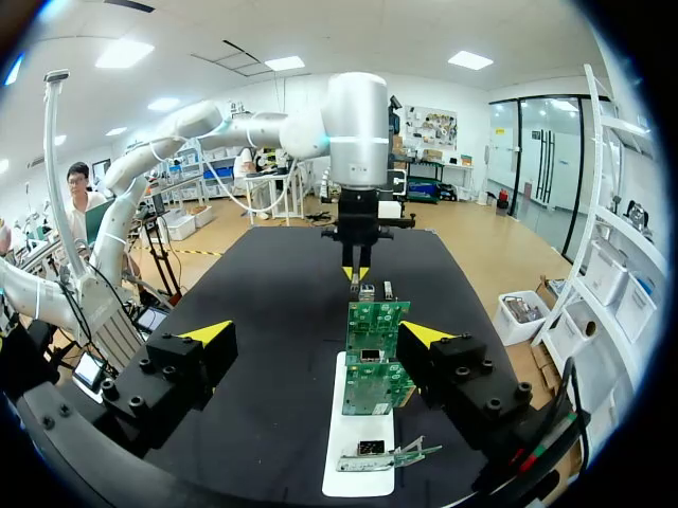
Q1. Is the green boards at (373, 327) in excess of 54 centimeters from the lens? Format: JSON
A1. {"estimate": false}

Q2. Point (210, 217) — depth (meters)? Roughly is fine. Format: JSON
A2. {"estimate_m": 3.19}

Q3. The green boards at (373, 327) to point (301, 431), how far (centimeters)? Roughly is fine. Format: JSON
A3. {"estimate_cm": 17}

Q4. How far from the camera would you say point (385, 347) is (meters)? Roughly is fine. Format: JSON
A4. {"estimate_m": 0.25}

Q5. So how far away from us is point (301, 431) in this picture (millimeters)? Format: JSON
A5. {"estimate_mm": 207}

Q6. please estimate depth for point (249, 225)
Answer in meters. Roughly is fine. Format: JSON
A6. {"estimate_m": 2.86}

